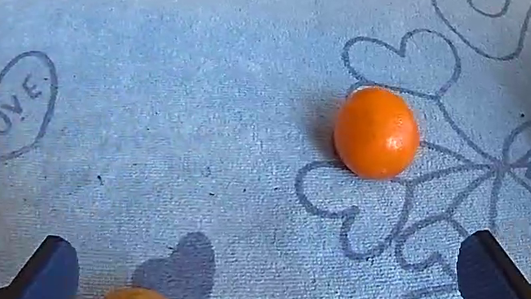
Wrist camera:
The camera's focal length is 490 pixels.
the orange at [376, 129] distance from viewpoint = 20.1 cm
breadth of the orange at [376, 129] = 3.8 cm
